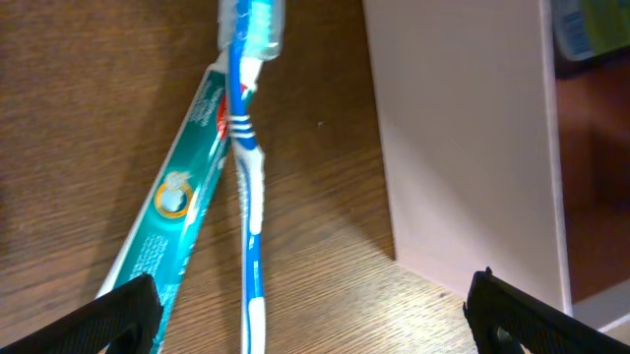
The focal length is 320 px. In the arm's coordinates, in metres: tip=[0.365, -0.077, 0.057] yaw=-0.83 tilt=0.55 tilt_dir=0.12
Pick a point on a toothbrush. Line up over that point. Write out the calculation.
Toothbrush: at (251, 197)
Going straight down, the gripper lands at: (266, 242)
Gap right in the image: about -0.011 m
Gap up in the image: about 0.024 m
Image right, in the arm's axes = (cos(yaw), sin(yaw)) = (cos(-0.83), sin(-0.83)) = (0.675, -0.738)
Image up, in the arm's axes = (-sin(yaw), cos(yaw)) = (0.738, 0.675)
Move = gap right * image right + gap up * image up = -0.011 * (0.675, -0.738) + 0.024 * (0.738, 0.675) = (0.010, 0.024) m
New position = tip + move = (0.365, -0.077) + (0.010, 0.024) = (0.375, -0.053) m
Length of the move = sqrt(0.010^2 + 0.024^2) = 0.026 m
Lined up before the move (within 0.02 m)? 0.026 >= 0.02, so no
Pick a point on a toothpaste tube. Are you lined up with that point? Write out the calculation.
Toothpaste tube: at (178, 216)
Going straight down, the gripper lands at: (266, 242)
Gap right in the image: about -0.040 m
Gap up in the image: about 0.016 m
Image right, in the arm's axes = (cos(yaw), sin(yaw)) = (cos(-0.83), sin(-0.83)) = (0.675, -0.738)
Image up, in the arm's axes = (-sin(yaw), cos(yaw)) = (0.738, 0.675)
Move = gap right * image right + gap up * image up = -0.040 * (0.675, -0.738) + 0.016 * (0.738, 0.675) = (-0.015, 0.040) m
New position = tip + move = (0.365, -0.077) + (-0.015, 0.040) = (0.350, -0.037) m
Length of the move = sqrt((-0.015)^2 + 0.040^2) = 0.043 m
Lined up (within 0.02 m)? 0.043 >= 0.02, so no
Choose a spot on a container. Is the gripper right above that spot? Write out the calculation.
Container: at (463, 138)
Going straight down, the gripper lands at: (266, 242)
Gap right in the image: about 0.068 m
Gap up in the image: about 0.049 m
Image right, in the arm's axes = (cos(yaw), sin(yaw)) = (cos(-0.83), sin(-0.83)) = (0.675, -0.738)
Image up, in the arm's axes = (-sin(yaw), cos(yaw)) = (0.738, 0.675)
Move = gap right * image right + gap up * image up = 0.068 * (0.675, -0.738) + 0.049 * (0.738, 0.675) = (0.082, -0.017) m
New position = tip + move = (0.365, -0.077) + (0.082, -0.017) = (0.447, -0.094) m
Length of the move = sqrt(0.082^2 + (-0.017)^2) = 0.084 m
Lined up (within 0.02 m)? 0.084 >= 0.02, so no
